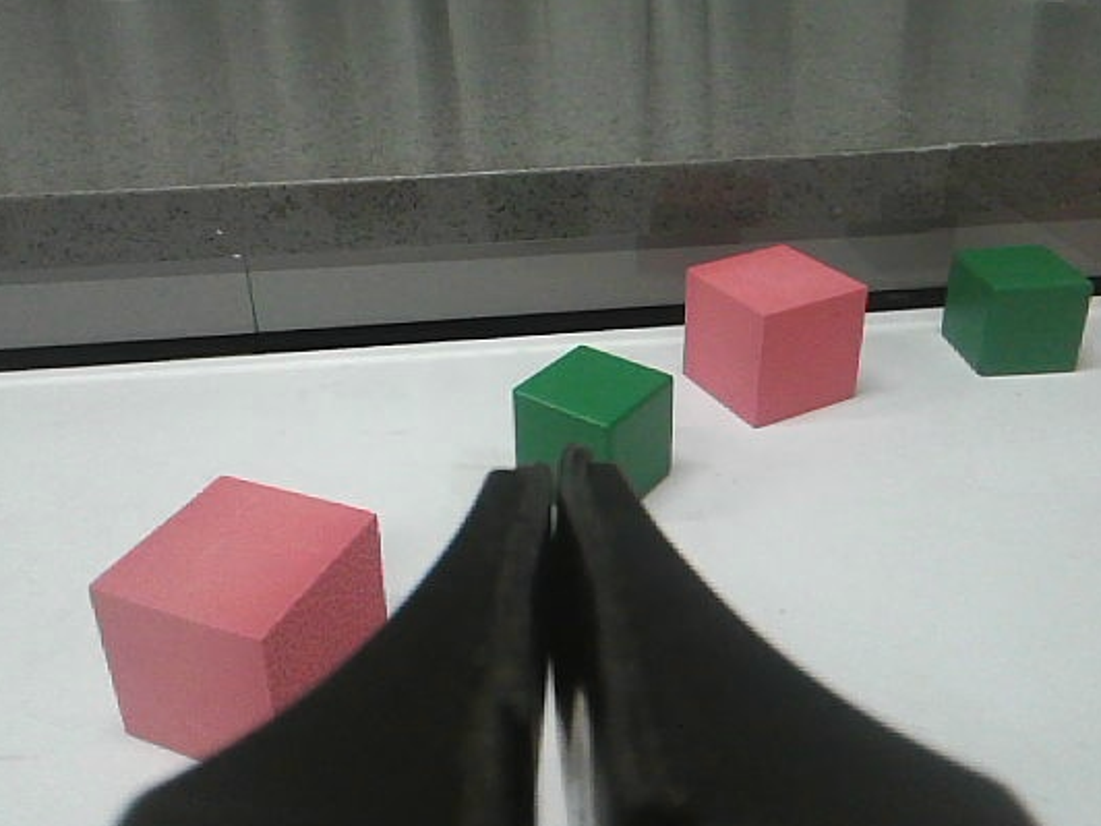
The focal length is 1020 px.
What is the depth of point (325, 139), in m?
0.562
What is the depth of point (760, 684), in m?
0.068
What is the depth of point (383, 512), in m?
0.418
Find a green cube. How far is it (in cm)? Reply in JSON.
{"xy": [1017, 303], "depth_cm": 48.4}
